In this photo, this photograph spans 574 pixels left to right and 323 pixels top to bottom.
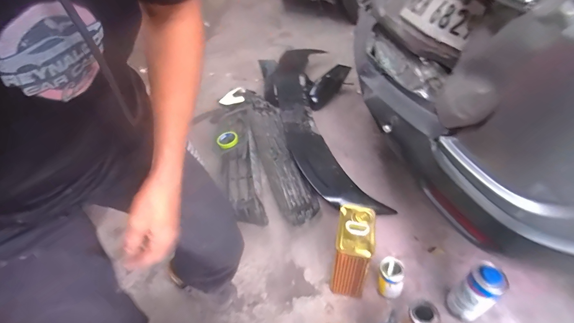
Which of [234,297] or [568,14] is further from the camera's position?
[234,297]

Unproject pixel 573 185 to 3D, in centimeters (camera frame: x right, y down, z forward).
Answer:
(63.9, 5.3, 70.2)

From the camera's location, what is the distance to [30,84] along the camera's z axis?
219mm

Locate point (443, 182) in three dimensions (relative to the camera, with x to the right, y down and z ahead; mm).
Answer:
(363, 48, 725)

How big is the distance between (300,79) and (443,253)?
113.5 cm

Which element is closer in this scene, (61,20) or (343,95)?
(61,20)

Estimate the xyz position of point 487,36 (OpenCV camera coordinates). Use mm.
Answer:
(481, -300, 750)

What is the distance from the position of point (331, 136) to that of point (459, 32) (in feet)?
2.65

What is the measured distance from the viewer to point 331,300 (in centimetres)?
96.0

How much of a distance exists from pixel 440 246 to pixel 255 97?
108.3cm

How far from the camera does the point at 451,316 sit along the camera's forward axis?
0.93 m

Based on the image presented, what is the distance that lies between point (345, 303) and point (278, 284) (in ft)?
0.71

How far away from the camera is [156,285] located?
1.03 m

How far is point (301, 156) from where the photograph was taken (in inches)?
52.33

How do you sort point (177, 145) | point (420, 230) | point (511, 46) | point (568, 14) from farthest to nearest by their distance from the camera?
point (420, 230) > point (511, 46) > point (568, 14) > point (177, 145)

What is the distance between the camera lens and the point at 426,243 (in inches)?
43.30

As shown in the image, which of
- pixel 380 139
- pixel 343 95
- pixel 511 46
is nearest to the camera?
pixel 511 46

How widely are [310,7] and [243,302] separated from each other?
2365mm

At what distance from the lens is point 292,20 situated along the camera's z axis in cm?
262.8

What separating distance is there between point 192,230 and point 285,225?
0.55 meters

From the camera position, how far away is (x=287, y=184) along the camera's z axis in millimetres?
1279

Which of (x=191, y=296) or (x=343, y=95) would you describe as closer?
(x=191, y=296)

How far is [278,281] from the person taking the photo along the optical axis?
39.84 inches
